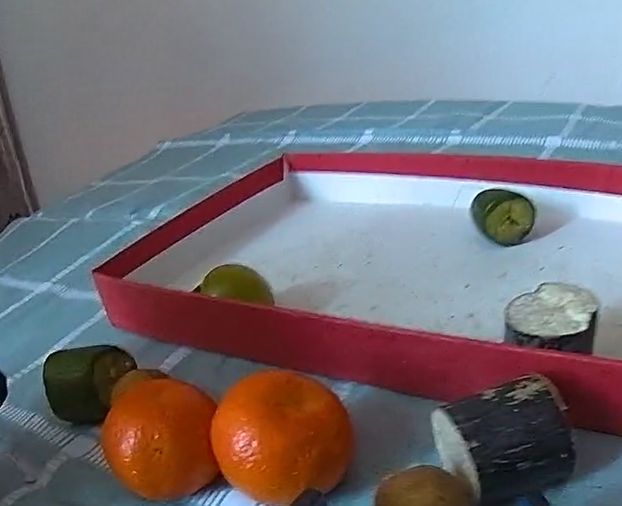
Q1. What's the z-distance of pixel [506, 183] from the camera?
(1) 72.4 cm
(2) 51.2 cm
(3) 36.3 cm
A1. 3

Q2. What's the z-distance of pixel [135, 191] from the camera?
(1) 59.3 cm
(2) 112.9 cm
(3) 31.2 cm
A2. 1

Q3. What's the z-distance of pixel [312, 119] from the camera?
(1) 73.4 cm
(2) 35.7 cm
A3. 1

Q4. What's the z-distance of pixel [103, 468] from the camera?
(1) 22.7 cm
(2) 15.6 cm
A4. 1

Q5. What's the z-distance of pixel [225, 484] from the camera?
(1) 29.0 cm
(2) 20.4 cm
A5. 2

